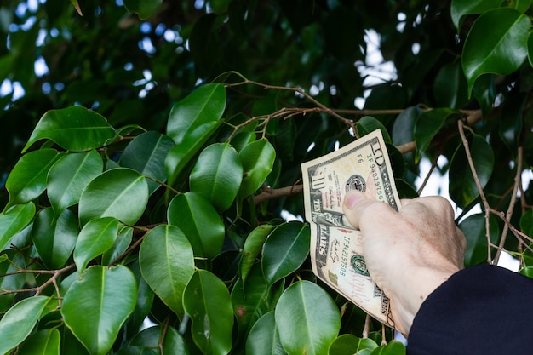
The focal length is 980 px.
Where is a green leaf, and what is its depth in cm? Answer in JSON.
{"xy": [167, 264], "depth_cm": 71.8}
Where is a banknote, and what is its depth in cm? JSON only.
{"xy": [337, 228], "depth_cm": 78.2}
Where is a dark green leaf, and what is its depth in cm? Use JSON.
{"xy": [72, 129], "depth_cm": 79.5}
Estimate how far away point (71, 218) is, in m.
0.785
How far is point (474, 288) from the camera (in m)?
0.679
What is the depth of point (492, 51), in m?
0.836
